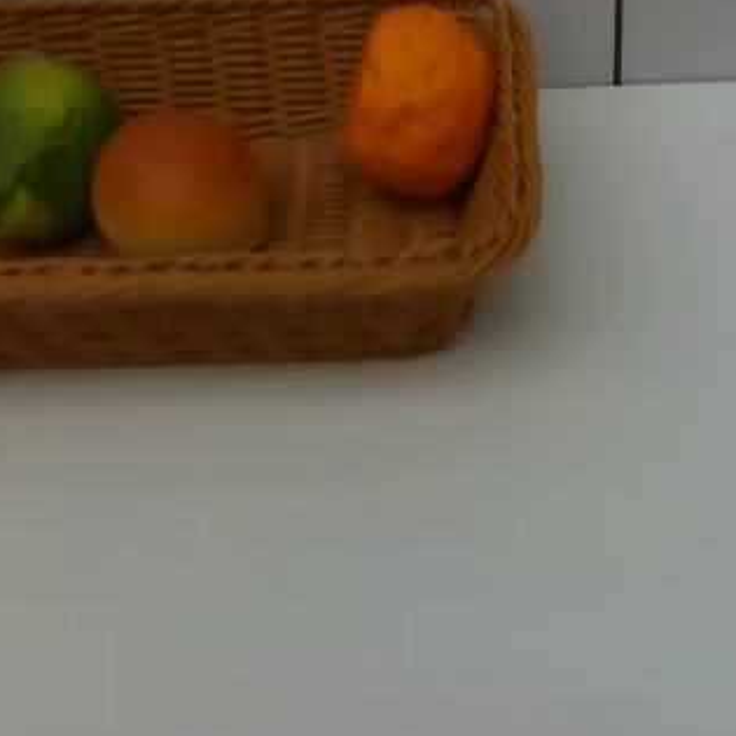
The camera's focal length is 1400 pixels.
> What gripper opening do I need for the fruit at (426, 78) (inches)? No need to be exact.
2 inches
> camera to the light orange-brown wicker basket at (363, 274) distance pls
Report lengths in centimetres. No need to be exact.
48 centimetres
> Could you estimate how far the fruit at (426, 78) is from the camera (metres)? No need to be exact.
0.54 metres
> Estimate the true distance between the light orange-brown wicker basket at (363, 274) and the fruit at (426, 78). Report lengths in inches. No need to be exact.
4 inches
